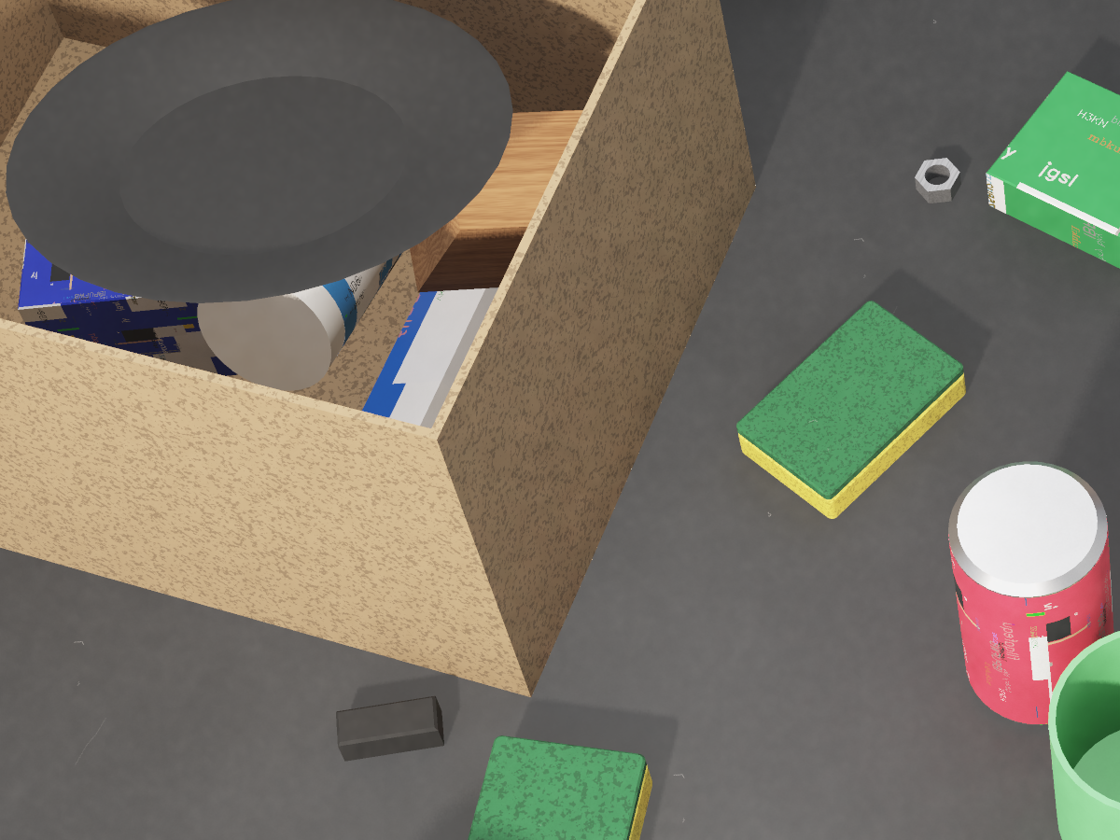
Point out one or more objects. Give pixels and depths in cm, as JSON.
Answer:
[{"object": "block", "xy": [389, 728], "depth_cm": 150.3}, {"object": "plate", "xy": [259, 148], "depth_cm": 151.1}]

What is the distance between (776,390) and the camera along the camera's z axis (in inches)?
61.42

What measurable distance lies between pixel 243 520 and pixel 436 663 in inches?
4.69

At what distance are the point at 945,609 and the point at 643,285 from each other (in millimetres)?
203

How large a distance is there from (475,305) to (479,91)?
0.387ft

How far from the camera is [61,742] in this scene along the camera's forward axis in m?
1.549

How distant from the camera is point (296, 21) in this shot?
156.7cm

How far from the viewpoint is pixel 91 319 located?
63.10 inches

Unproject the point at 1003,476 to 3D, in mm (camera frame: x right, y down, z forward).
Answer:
(187, 24, 1400)

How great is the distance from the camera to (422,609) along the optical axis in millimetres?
1485

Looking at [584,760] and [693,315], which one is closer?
[584,760]

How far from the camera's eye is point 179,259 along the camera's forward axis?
144.9 cm

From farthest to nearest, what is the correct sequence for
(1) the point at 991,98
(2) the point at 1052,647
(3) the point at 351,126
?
(1) the point at 991,98
(3) the point at 351,126
(2) the point at 1052,647

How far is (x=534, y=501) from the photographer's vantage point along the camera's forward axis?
4.800ft

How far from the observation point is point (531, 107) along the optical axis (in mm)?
1667

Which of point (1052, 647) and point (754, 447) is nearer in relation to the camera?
point (1052, 647)

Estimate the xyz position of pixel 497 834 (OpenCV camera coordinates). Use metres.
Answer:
(-0.027, 0.182, 1.456)

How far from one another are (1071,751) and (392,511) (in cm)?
31.1
